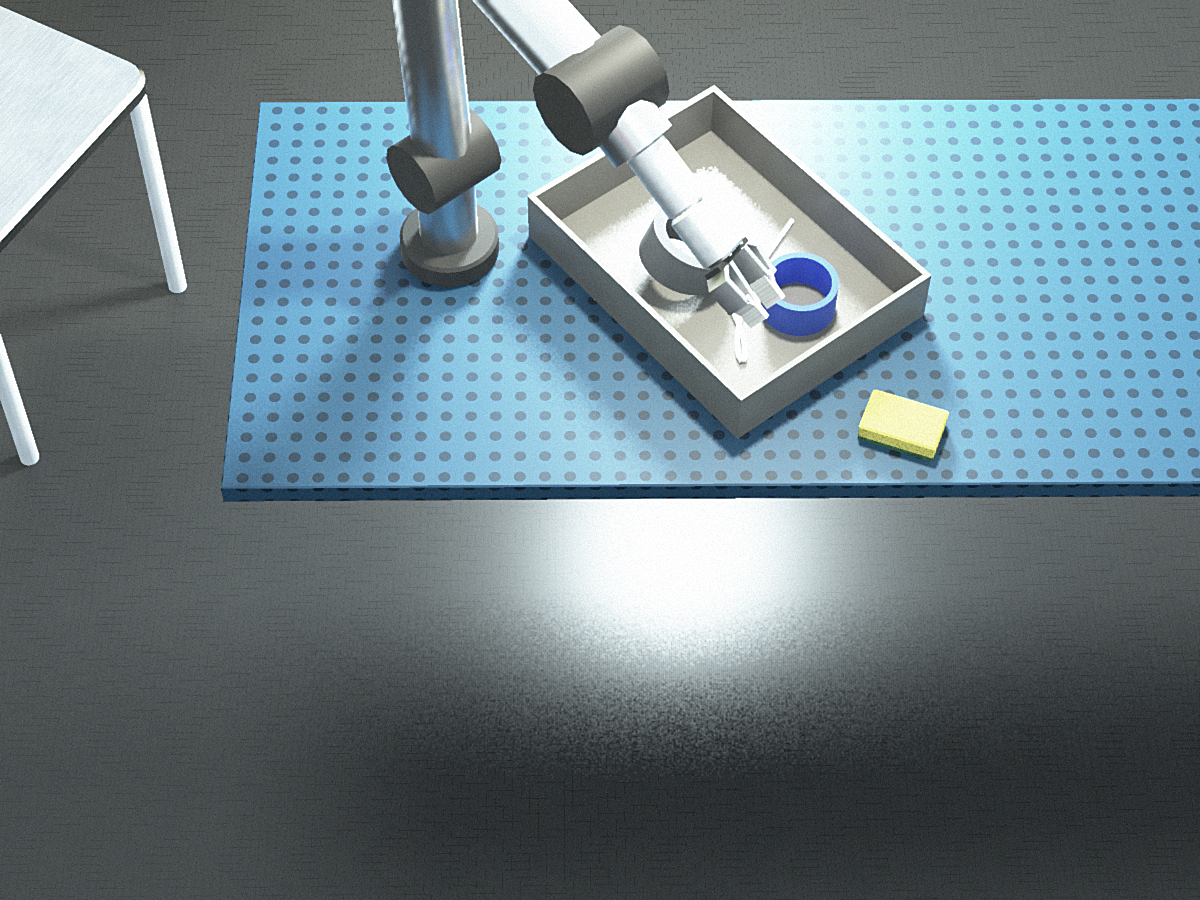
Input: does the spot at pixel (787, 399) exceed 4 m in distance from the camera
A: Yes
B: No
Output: B
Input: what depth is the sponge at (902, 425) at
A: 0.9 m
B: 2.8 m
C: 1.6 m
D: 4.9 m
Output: B
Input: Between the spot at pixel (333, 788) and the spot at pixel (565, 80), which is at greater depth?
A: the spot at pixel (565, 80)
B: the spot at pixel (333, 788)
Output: B
